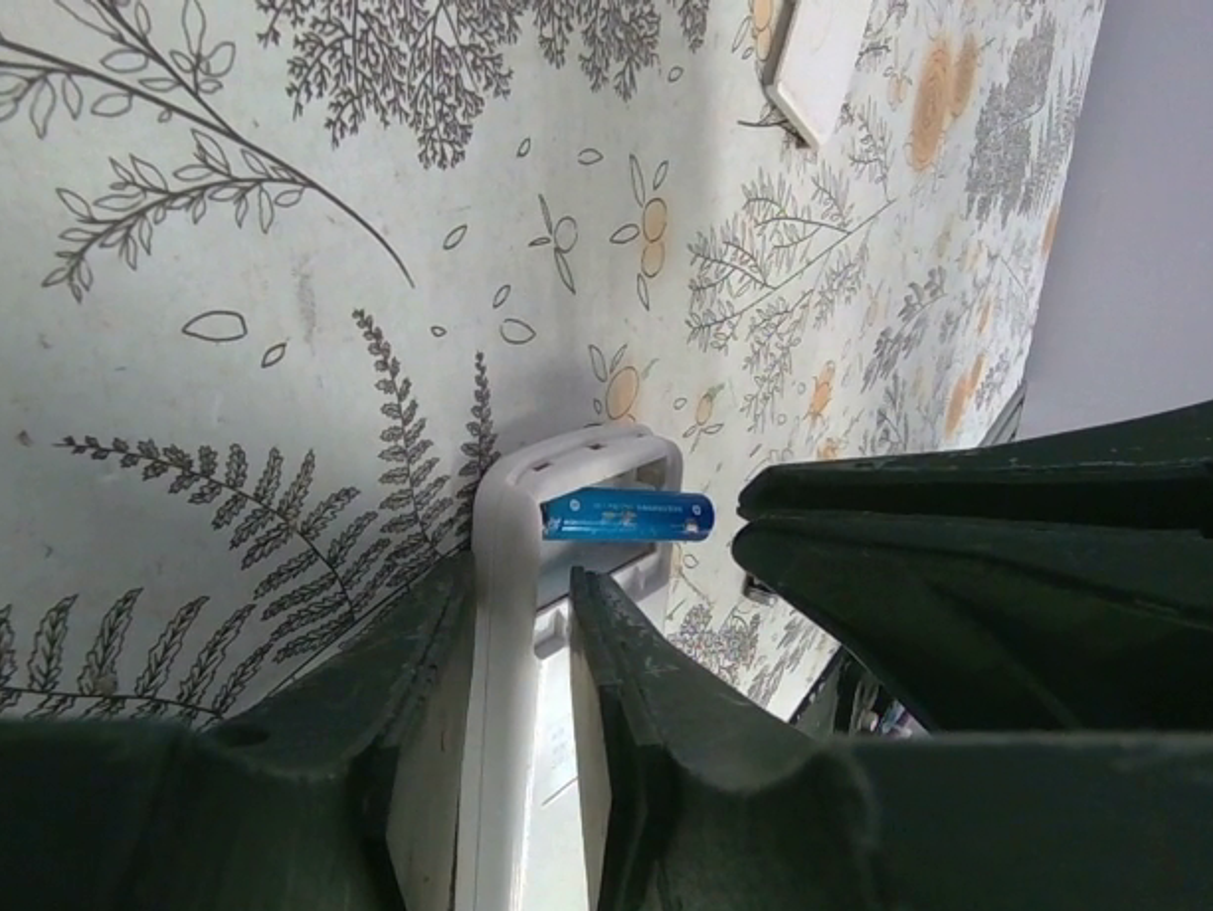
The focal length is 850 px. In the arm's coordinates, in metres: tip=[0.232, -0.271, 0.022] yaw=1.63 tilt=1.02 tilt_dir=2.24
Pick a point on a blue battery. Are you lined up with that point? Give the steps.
Blue battery: pixel (594, 513)
Going straight down, the gripper lands at: (525, 591)
Error right in the picture ≈ 0.018 m
Error up in the picture ≈ 0.010 m
Picture right, in the arm's axes = (cos(yaw), sin(yaw)) = (cos(1.63), sin(1.63)) = (-0.059, 0.998)
Picture up, in the arm's axes = (-sin(yaw), cos(yaw)) = (-0.998, -0.059)
Move = error right × picture right + error up × picture up = 0.018 × (-0.059, 0.998) + 0.010 × (-0.998, -0.059) = (-0.011, 0.017) m
Target = tip + move = (0.232, -0.271) + (-0.011, 0.017) = (0.221, -0.254) m
Distance to move = √((-0.011)² + 0.017²) = 0.02025 m
Lined up (within 0.02 m)? 0.02025 ≥ 0.02, so no
